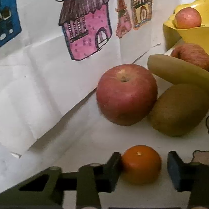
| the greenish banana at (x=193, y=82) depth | 197 millimeters. |
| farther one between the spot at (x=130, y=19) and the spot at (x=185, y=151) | The spot at (x=130, y=19). |
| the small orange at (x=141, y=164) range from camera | 128 millimeters. |
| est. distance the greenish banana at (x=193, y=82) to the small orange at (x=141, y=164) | 123 millimeters. |
